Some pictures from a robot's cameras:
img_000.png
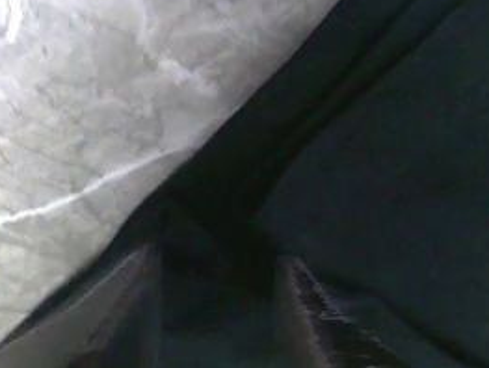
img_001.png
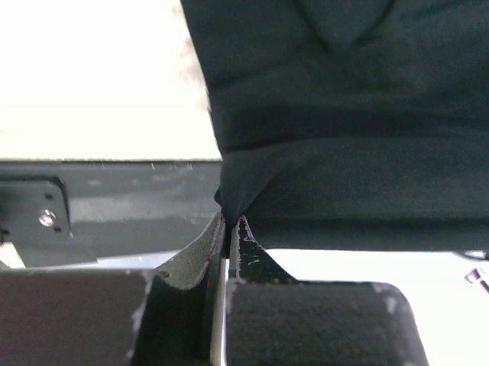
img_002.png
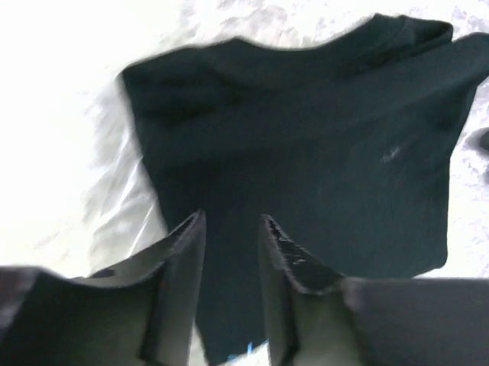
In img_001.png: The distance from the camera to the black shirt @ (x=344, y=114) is 24 cm.
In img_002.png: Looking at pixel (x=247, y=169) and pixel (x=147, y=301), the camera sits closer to pixel (x=147, y=301).
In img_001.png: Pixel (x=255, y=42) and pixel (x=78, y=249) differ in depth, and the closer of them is pixel (x=255, y=42).
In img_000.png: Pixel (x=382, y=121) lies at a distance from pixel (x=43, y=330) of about 9 cm.
